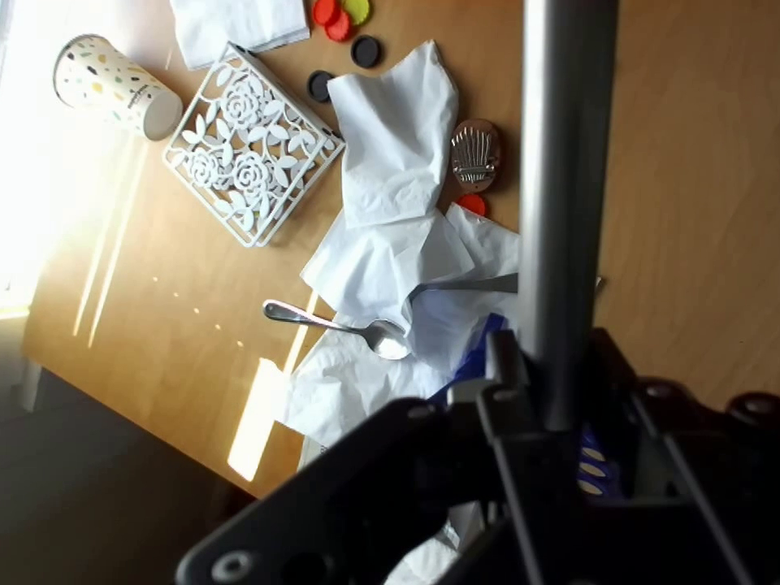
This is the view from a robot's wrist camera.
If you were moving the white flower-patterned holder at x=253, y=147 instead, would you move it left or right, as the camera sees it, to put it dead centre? right
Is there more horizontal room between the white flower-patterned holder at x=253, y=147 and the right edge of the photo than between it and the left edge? yes
